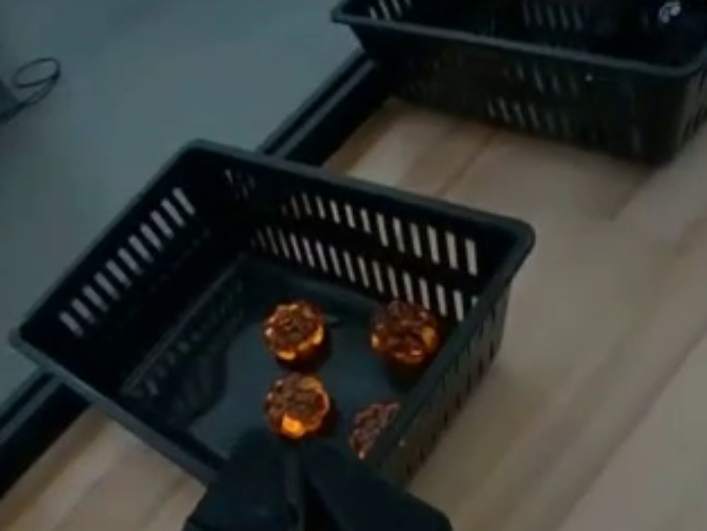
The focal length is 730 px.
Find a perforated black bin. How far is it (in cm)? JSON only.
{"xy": [254, 231], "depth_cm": 30.6}
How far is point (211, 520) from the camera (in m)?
0.077
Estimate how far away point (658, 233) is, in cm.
25.0
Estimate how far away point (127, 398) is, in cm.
29.8
